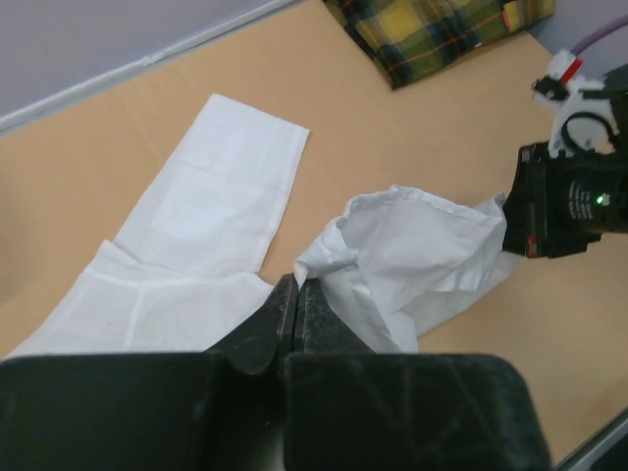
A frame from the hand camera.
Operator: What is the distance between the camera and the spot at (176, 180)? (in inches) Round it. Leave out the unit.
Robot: 20
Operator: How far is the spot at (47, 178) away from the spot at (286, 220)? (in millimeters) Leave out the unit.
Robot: 321
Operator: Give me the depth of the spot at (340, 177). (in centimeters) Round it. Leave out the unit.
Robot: 51
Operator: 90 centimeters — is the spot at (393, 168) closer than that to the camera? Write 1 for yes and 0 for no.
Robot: 1
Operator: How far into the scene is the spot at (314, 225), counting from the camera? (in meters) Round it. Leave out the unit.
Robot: 0.48
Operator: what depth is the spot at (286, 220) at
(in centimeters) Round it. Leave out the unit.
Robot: 49
